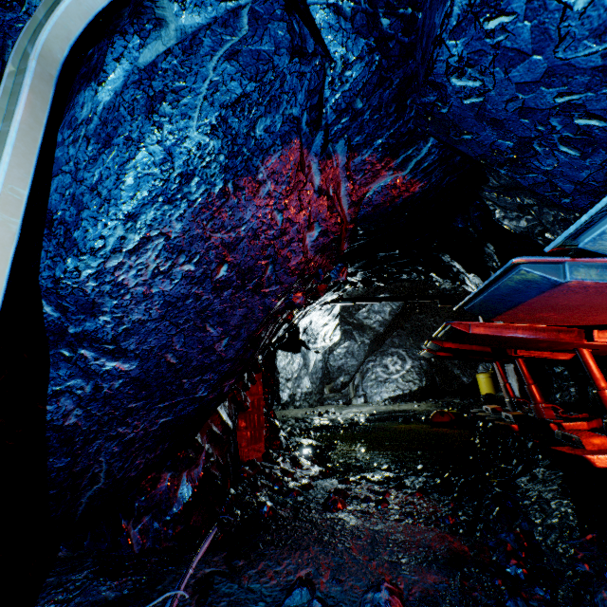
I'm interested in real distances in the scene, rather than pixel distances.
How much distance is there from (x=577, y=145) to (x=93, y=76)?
2.30 meters

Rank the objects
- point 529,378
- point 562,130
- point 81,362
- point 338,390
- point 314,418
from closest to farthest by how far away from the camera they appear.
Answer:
point 562,130, point 81,362, point 529,378, point 314,418, point 338,390

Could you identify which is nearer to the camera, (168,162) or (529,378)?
(168,162)

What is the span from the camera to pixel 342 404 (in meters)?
16.0

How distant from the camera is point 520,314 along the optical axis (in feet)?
11.1

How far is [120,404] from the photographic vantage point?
2320 millimetres

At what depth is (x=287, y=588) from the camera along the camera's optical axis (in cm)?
239

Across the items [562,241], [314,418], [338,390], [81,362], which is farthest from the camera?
[338,390]

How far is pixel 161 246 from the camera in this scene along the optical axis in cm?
178

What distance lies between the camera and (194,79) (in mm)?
1559

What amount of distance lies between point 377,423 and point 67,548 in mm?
10111

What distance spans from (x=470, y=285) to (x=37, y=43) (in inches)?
249

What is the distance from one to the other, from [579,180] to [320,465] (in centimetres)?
636

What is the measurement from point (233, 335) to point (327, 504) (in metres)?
2.71

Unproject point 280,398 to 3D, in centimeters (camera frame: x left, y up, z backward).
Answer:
(106, -435, -1386)

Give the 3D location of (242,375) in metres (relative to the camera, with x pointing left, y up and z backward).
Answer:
(0.61, -0.72, -3.04)

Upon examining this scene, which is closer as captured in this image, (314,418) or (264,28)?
(264,28)

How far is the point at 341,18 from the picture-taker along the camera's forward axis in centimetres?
172

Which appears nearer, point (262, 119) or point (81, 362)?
point (262, 119)

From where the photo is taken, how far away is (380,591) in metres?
2.10

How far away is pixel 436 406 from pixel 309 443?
8420 mm

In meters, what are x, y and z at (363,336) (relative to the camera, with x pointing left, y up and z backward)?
(-3.39, -1.84, -17.09)

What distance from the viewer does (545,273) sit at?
238 cm
